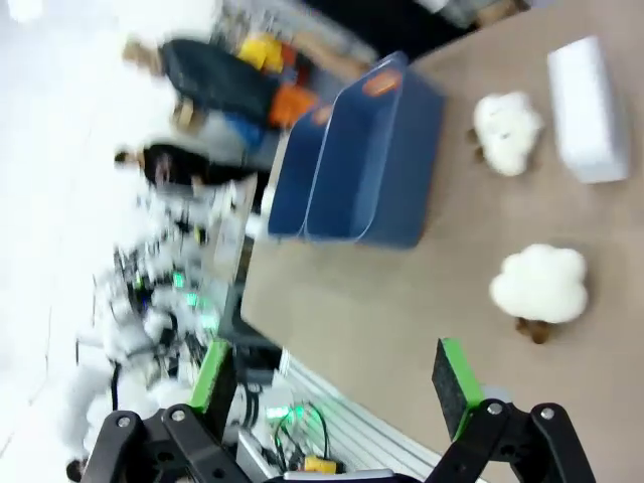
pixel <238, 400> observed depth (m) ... 0.932
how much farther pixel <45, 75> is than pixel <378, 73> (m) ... 2.353
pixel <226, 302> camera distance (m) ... 2.013
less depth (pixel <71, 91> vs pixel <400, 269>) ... pixel <400, 269>
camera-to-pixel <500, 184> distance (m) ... 0.397
